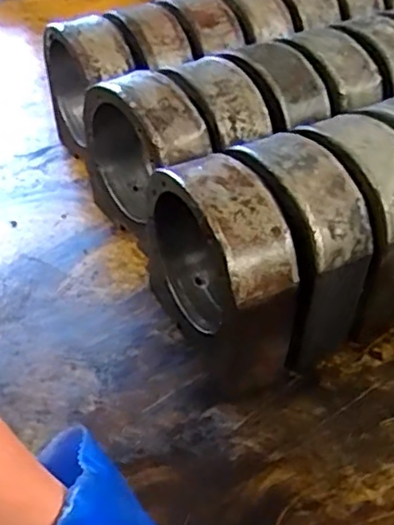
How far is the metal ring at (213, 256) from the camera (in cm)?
74.0
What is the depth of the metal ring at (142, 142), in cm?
85.5
